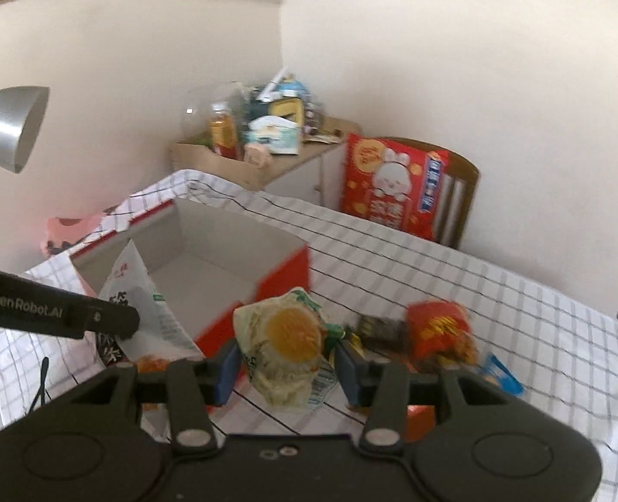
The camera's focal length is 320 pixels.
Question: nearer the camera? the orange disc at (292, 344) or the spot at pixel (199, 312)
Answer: The orange disc at (292, 344)

